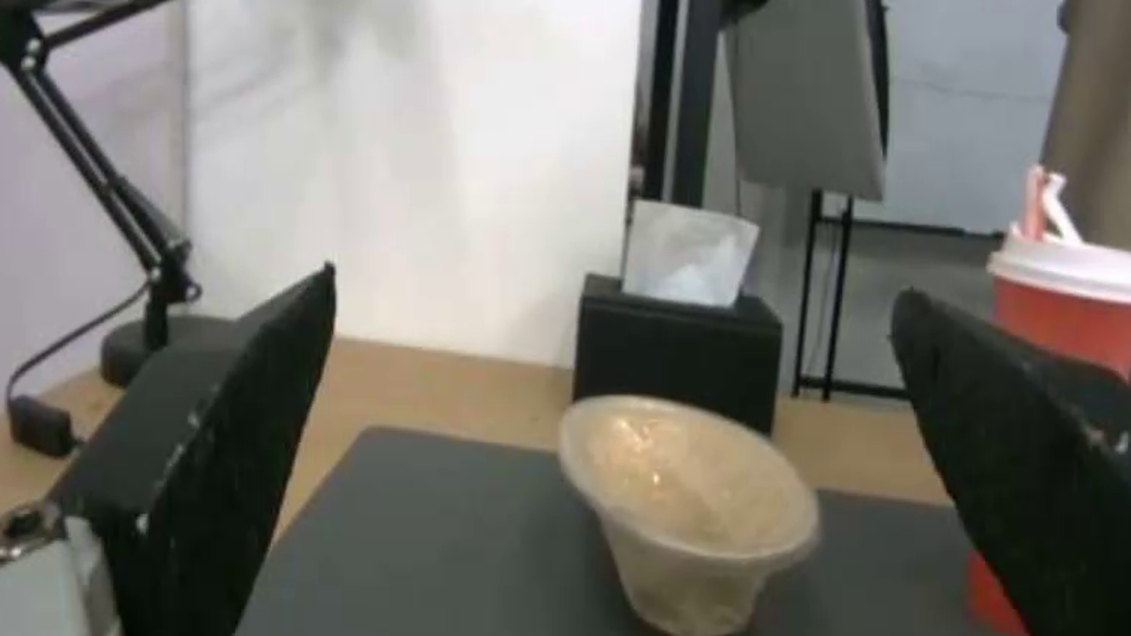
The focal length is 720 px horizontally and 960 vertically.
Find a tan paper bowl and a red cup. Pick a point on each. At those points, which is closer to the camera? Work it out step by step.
Tan paper bowl: at (703, 507), depth ≈ 48.2 cm
Red cup: at (1079, 301), depth ≈ 40.0 cm
Comparison: 40.0 < 48.2
Answer: red cup
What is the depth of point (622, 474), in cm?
50.5
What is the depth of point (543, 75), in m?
0.820
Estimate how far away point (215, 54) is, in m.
0.845
